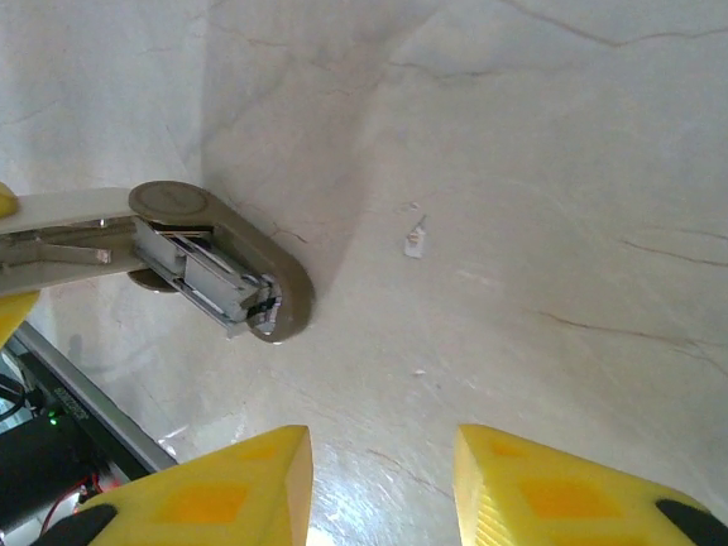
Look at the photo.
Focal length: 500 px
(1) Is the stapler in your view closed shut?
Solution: No, the stapler is open, with its metal insides exposed.
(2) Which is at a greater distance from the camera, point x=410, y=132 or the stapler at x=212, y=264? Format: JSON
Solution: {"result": "stapler at x=212, y=264"}
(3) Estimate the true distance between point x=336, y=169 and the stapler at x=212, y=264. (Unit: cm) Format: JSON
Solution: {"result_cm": 4.7}
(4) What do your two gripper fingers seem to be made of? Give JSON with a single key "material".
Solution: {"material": "plastic"}
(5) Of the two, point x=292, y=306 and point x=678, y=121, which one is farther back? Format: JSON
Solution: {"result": "point x=292, y=306"}
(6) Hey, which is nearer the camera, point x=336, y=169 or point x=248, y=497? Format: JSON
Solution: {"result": "point x=248, y=497"}
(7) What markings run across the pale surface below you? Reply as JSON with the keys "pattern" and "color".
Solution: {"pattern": "thin, irregular marble-like veins", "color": "brown"}
